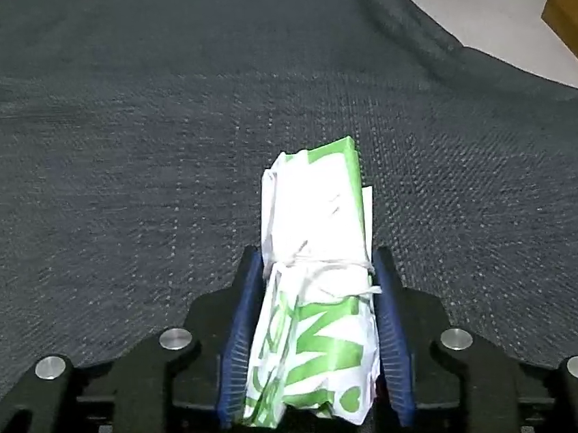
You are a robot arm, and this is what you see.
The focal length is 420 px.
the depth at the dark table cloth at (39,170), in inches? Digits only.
6.1
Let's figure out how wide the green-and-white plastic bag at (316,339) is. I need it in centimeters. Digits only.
2.6
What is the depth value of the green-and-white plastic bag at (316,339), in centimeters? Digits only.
8.7
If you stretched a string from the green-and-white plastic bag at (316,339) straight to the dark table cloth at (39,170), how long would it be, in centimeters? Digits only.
14.6
